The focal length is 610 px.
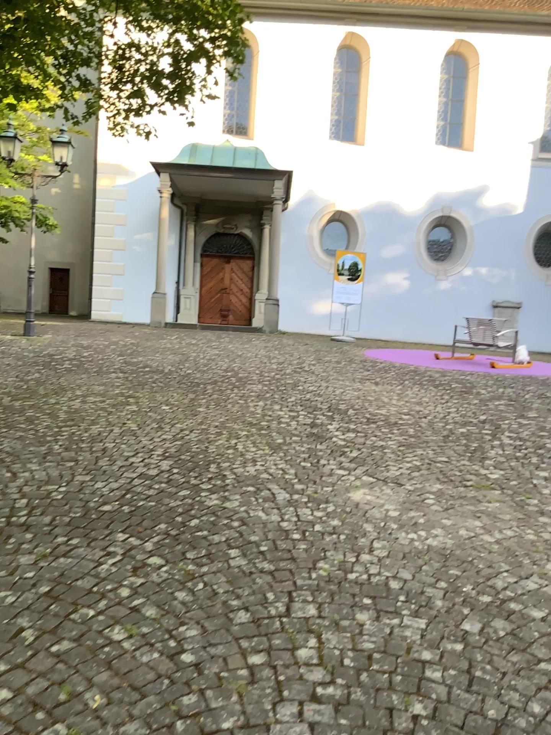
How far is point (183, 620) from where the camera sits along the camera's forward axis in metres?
2.33

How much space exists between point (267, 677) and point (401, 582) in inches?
37.0

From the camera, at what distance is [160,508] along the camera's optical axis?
3.47 m

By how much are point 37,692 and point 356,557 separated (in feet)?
5.20

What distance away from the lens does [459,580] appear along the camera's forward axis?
2787 mm

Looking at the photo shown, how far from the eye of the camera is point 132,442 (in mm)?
4754

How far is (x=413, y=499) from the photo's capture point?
3.92 meters

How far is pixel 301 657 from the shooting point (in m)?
2.13

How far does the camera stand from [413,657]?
7.11ft

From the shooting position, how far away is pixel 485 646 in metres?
2.25

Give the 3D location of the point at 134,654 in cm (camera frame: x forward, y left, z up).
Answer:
(210, 48, -102)

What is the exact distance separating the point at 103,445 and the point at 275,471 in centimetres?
134

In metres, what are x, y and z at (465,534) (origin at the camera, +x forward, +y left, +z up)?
(3.35, -1.05, -0.96)

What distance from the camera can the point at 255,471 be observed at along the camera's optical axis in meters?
4.30

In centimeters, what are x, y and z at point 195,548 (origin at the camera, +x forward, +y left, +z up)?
(297, 39, -92)

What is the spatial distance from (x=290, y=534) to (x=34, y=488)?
1593 millimetres

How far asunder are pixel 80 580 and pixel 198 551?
574mm
